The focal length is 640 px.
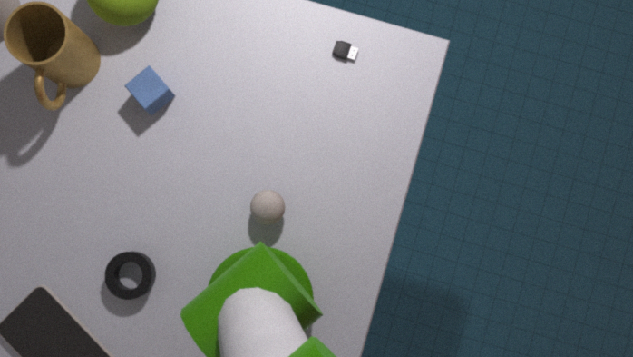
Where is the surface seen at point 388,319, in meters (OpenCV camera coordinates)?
(0.173, 0.339, 1.547)

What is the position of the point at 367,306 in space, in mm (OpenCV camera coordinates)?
(59, 147, 738)

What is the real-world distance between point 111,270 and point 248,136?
0.714ft

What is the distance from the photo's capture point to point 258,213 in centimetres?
71.0

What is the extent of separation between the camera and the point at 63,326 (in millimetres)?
721

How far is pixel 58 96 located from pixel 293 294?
36.9 centimetres

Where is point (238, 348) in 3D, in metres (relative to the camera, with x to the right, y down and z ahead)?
(-0.056, 0.121, 0.457)

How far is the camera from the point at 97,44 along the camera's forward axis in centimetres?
75.9

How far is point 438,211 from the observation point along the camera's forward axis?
1.573 meters

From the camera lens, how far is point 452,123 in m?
1.593

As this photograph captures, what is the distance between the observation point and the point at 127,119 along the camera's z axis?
0.752 meters

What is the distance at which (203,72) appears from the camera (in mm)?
759

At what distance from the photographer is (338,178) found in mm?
751

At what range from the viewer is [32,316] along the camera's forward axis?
28.41 inches
